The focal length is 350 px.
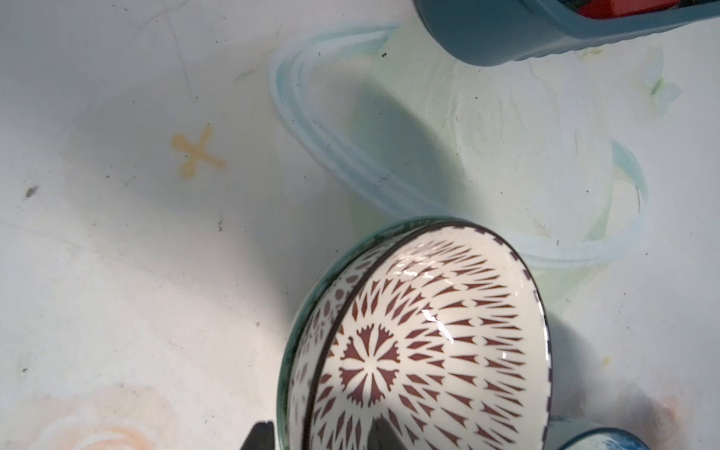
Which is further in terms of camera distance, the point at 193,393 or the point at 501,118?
the point at 501,118

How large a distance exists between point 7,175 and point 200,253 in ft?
0.250

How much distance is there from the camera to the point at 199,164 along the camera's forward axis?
0.148 metres

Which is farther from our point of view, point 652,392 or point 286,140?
point 652,392

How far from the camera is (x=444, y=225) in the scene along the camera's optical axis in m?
0.121

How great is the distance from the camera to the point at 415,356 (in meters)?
0.172

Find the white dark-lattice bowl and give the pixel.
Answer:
(426, 359)

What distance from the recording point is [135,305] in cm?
13.8

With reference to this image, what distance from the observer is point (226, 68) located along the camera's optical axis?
0.497 ft

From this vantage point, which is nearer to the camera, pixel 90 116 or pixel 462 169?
pixel 90 116

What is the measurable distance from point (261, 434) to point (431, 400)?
0.107 meters

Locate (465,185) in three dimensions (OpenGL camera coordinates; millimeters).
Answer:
(59, 21, -207)

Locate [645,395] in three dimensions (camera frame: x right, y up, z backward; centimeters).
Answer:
(21.7, -12.3, -29.3)

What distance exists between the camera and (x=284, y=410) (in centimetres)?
10.9

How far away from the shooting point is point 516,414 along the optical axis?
156 millimetres

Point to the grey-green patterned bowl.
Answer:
[288,363]

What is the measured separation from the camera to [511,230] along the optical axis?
0.224 m

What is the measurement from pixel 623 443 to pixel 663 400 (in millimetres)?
154

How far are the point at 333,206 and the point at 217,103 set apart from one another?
0.235 ft
